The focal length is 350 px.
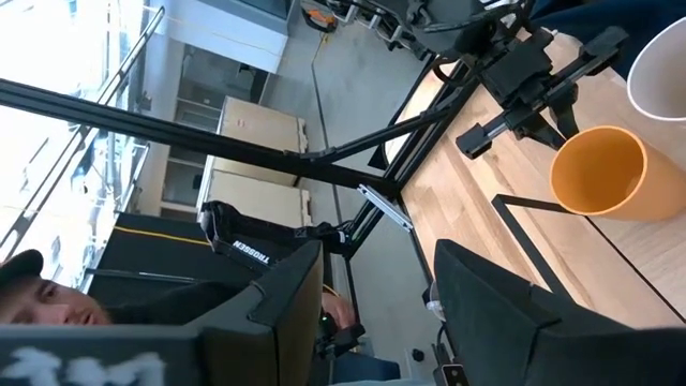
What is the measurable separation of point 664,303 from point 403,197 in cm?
51.2

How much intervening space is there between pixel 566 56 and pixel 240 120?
4.148 metres

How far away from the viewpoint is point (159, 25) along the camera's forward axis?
186.84 inches

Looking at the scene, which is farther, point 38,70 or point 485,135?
point 38,70

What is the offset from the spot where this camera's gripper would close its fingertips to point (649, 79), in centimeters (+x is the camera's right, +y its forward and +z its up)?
(23.4, 16.6, 11.1)

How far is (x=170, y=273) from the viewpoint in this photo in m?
2.323

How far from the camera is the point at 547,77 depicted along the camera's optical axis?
1.161 feet

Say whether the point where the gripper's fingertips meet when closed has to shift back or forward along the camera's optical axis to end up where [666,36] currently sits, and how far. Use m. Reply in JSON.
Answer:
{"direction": "forward", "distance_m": 0.155}

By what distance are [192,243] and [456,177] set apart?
7.576ft

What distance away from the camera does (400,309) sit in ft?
6.925

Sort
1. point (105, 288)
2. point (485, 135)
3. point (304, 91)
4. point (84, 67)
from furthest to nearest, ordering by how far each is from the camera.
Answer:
point (304, 91) > point (84, 67) > point (105, 288) > point (485, 135)

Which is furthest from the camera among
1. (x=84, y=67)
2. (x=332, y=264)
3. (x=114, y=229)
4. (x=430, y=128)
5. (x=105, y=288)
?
(x=84, y=67)

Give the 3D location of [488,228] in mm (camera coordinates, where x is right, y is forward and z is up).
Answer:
(238, 569, -56)

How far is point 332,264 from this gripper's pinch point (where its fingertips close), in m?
3.069

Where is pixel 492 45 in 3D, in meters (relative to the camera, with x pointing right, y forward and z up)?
(0.162, 0.374, 0.163)

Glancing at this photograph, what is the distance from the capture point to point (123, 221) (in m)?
2.392

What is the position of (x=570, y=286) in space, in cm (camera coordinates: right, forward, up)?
(28.6, 43.3, -11.6)

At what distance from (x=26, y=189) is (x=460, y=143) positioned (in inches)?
144.75

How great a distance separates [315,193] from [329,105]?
1021 millimetres

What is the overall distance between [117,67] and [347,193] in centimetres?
333.6

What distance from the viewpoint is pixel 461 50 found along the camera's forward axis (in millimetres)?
356

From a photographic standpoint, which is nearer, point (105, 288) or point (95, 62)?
point (105, 288)

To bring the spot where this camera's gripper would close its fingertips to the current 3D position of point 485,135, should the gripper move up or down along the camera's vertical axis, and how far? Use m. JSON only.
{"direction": "up", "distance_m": 0.086}

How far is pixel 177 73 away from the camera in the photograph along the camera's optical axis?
4.829 metres

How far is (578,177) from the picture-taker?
0.333m

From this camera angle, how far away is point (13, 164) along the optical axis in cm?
288.7

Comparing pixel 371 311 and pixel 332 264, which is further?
pixel 332 264
